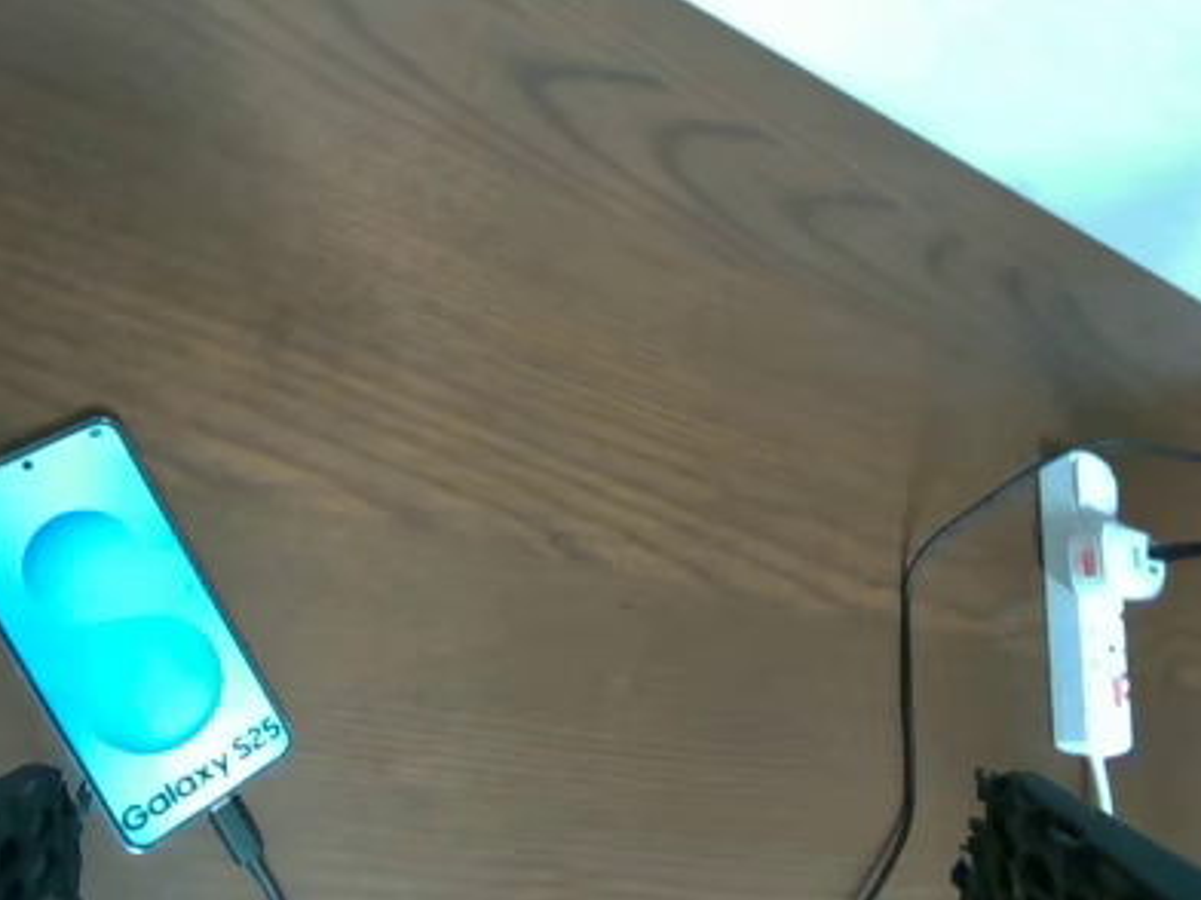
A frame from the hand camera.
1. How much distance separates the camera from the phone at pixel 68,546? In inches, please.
13.9
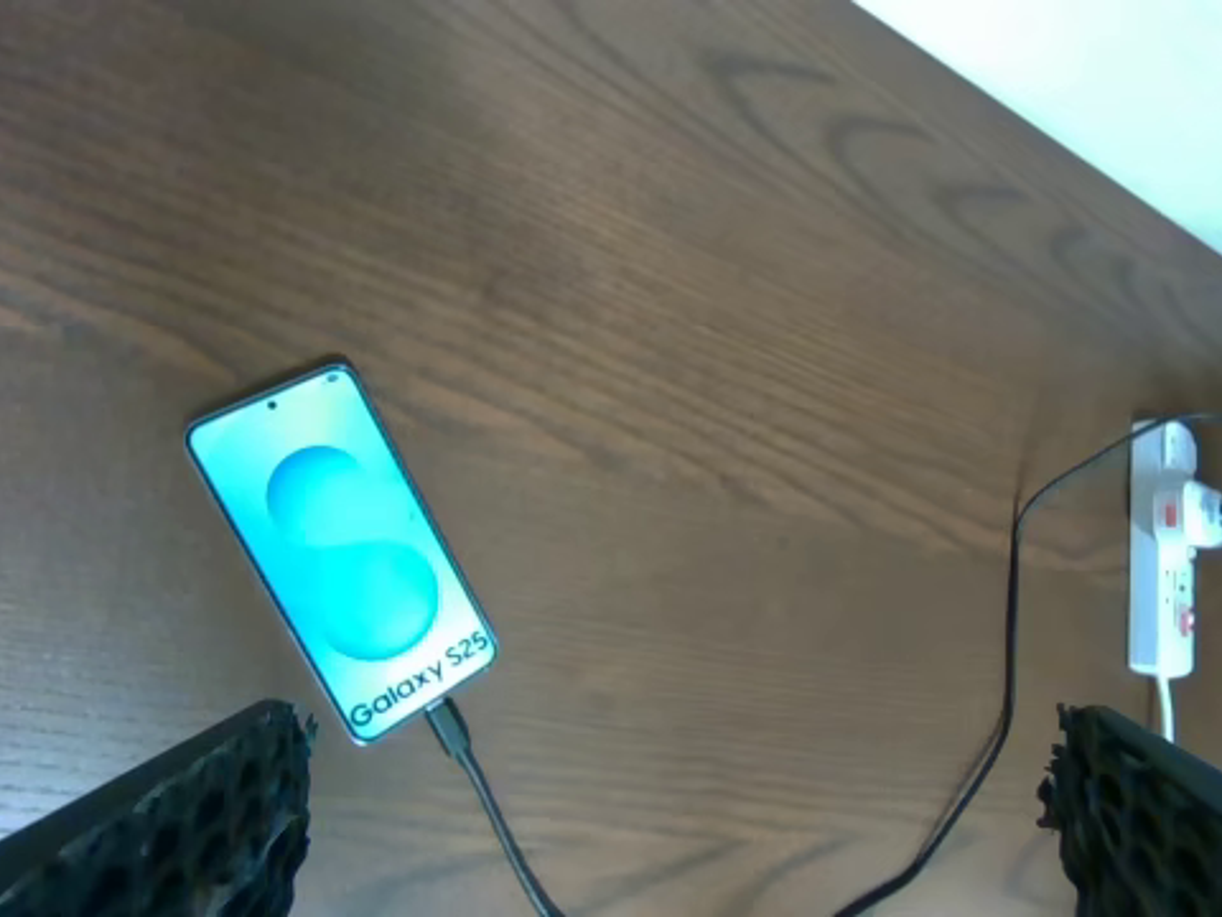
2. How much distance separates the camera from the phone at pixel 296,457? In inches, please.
13.0
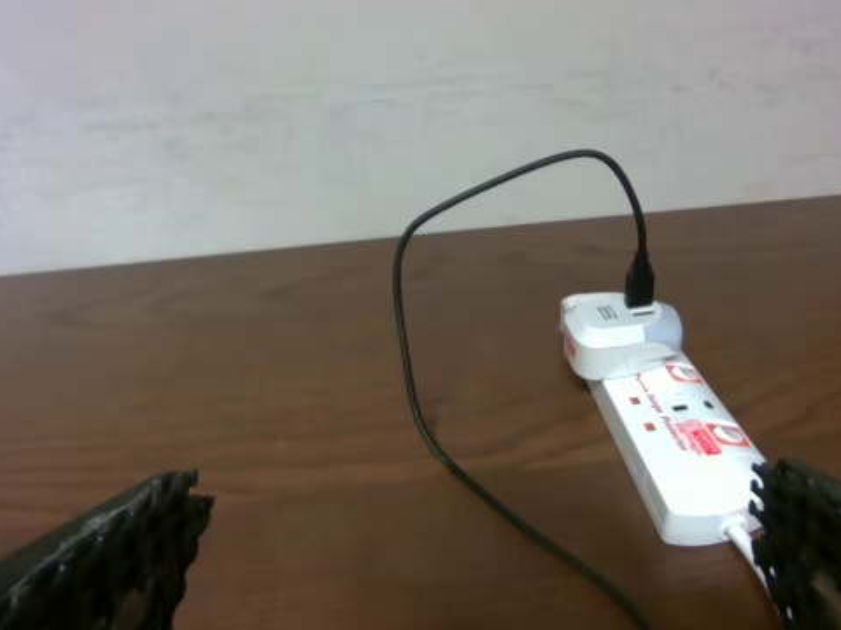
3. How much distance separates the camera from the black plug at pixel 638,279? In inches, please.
13.6
